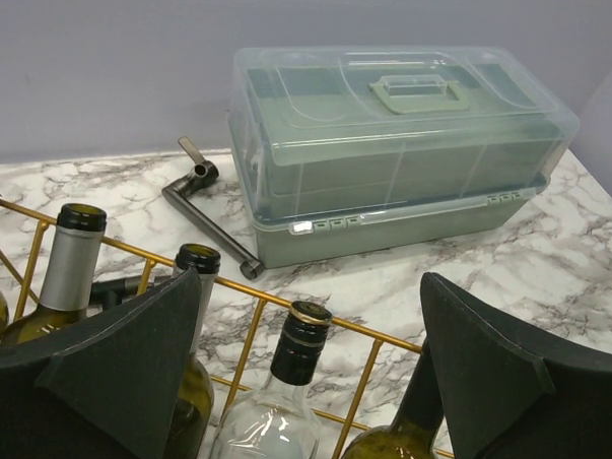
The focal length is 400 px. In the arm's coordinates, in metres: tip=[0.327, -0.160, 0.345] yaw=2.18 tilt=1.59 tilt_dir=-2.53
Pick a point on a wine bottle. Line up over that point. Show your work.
Wine bottle: at (269, 430)
Where the gripper would land: (280, 401)
Error right in the picture ≈ -0.006 m
Error up in the picture ≈ -0.015 m
Picture right, in the arm's axes = (cos(yaw), sin(yaw)) = (cos(2.18), sin(2.18)) = (-0.572, 0.820)
Picture up, in the arm's axes = (-sin(yaw), cos(yaw)) = (-0.820, -0.572)
Move = error right × picture right + error up × picture up = -0.006 × (-0.572, 0.820) + (-0.015) × (-0.820, -0.572) = (0.016, 0.004) m
Goal = tip + move = (0.327, -0.160) + (0.016, 0.004) = (0.343, -0.156) m
Distance to move = √(0.016² + 0.004²) = 0.016 m
Lined up already (within 0.02 m)? 0.016 < 0.02, so yes
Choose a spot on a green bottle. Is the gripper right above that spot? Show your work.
Green bottle: at (400, 445)
Where the gripper would land: (280, 401)
Error right in the picture ≈ 0.077 m
Error up in the picture ≈ -0.022 m
Picture right, in the arm's axes = (cos(yaw), sin(yaw)) = (cos(2.18), sin(2.18)) = (-0.572, 0.820)
Picture up, in the arm's axes = (-sin(yaw), cos(yaw)) = (-0.820, -0.572)
Move = error right × picture right + error up × picture up = 0.077 × (-0.572, 0.820) + (-0.022) × (-0.820, -0.572) = (-0.026, 0.076) m
Goal = tip + move = (0.327, -0.160) + (-0.026, 0.076) = (0.301, -0.084) m
Distance to move = √((-0.026)² + 0.076²) = 0.080 m
Lined up (within 0.02 m)? 0.080 ≥ 0.02, so no
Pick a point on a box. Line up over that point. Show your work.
Box: at (368, 149)
Where the gripper would land: (280, 401)
Error right in the picture ≈ 0.069 m
Error up in the picture ≈ 0.246 m
Picture right, in the arm's axes = (cos(yaw), sin(yaw)) = (cos(2.18), sin(2.18)) = (-0.572, 0.820)
Picture up, in the arm's axes = (-sin(yaw), cos(yaw)) = (-0.820, -0.572)
Move = error right × picture right + error up × picture up = 0.069 × (-0.572, 0.820) + 0.246 × (-0.820, -0.572) = (-0.241, -0.084) m
Goal = tip + move = (0.327, -0.160) + (-0.241, -0.084) = (0.086, -0.244) m
Distance to move = √((-0.241)² + (-0.084)²) = 0.255 m
Lined up already (within 0.02 m)? 0.255 ≥ 0.02, so no
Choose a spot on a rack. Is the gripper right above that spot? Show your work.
Rack: at (152, 259)
Where the gripper would land: (280, 401)
Error right in the picture ≈ -0.099 m
Error up in the picture ≈ 0.085 m
Picture right, in the arm's axes = (cos(yaw), sin(yaw)) = (cos(2.18), sin(2.18)) = (-0.572, 0.820)
Picture up, in the arm's axes = (-sin(yaw), cos(yaw)) = (-0.820, -0.572)
Move = error right × picture right + error up × picture up = -0.099 × (-0.572, 0.820) + 0.085 × (-0.820, -0.572) = (-0.013, -0.130) m
Goal = tip + move = (0.327, -0.160) + (-0.013, -0.130) = (0.314, -0.290) m
Distance to move = √((-0.013)² + (-0.130)²) = 0.131 m
Lined up (within 0.02 m)? 0.131 ≥ 0.02, so no
